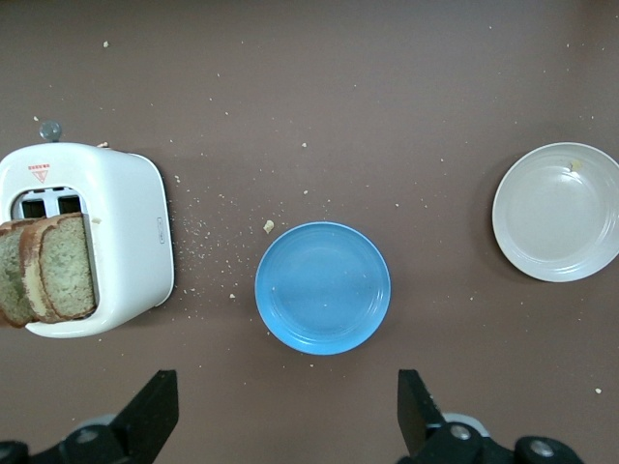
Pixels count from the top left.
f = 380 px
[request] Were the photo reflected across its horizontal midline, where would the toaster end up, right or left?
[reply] left
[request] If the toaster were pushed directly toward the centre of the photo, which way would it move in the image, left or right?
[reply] right
